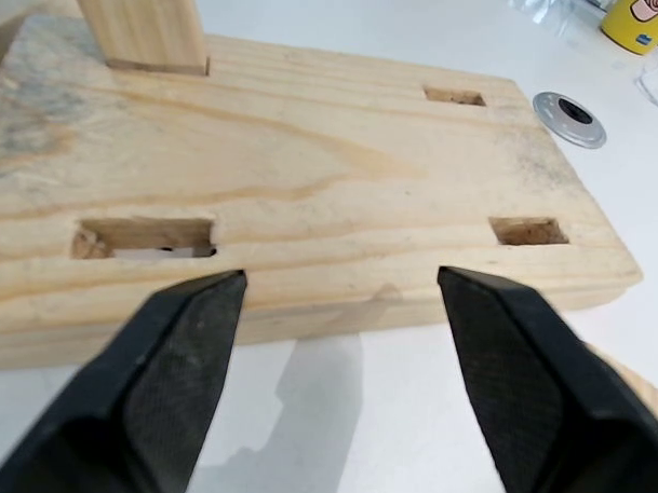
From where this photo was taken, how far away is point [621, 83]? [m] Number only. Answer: 0.325
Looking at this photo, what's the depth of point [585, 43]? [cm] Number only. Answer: 36.5
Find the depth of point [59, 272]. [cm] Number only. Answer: 8.5
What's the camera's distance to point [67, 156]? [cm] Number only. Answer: 10.4
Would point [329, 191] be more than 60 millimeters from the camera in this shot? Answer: Yes
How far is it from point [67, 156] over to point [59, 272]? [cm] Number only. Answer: 4.1
